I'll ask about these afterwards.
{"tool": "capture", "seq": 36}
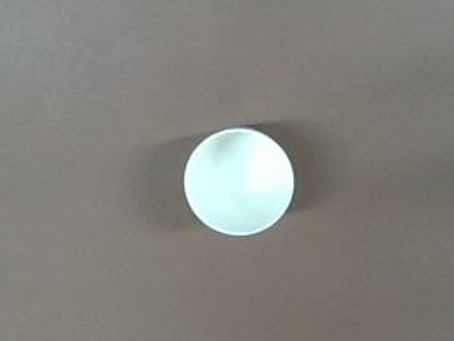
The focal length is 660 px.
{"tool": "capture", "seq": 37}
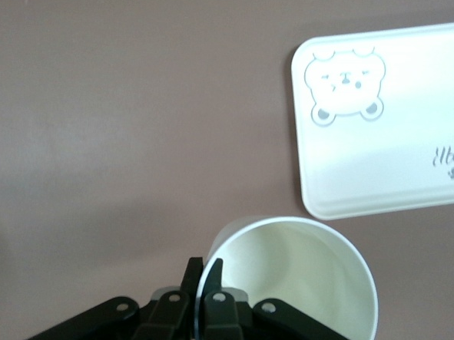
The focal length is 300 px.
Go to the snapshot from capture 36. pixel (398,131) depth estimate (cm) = 54.0
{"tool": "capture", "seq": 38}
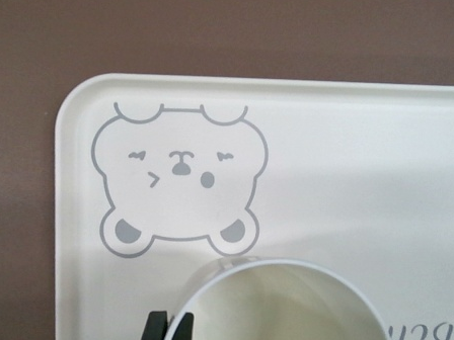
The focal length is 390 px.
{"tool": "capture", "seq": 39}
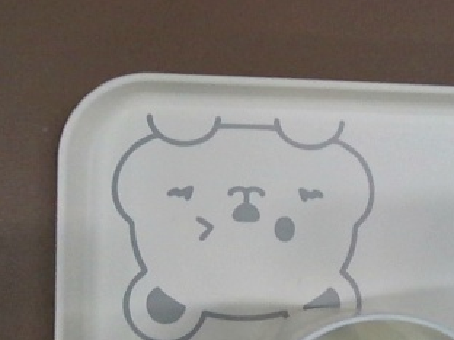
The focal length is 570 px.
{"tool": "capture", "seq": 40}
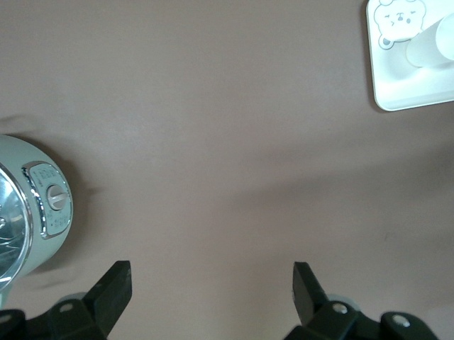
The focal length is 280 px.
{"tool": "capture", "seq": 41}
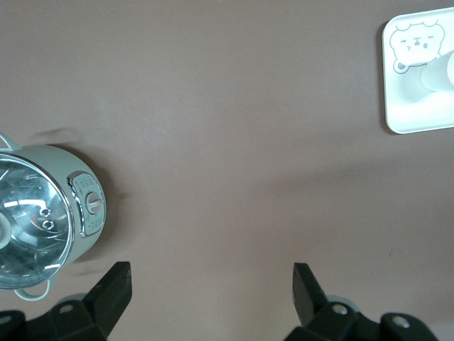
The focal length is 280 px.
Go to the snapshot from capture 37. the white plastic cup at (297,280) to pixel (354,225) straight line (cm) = 23.1
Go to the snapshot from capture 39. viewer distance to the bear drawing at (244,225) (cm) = 22.3
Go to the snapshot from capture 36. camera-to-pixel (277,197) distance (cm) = 49.4
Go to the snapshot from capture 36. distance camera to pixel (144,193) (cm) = 55.4
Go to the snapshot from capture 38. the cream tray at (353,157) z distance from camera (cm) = 25.0
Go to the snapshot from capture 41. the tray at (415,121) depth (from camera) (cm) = 54.7
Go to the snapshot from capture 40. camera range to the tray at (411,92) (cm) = 53.2
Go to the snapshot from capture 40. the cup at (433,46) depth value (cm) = 45.3
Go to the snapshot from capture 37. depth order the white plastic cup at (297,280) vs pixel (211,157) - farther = pixel (211,157)
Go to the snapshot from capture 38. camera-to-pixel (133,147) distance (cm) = 22.6
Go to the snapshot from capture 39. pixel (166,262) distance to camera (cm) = 22.1
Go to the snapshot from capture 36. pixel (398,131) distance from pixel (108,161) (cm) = 23.9
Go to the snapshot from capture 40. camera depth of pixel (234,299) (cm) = 55.8
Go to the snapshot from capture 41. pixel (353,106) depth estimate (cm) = 54.8
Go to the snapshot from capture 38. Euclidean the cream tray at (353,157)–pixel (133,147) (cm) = 13.4
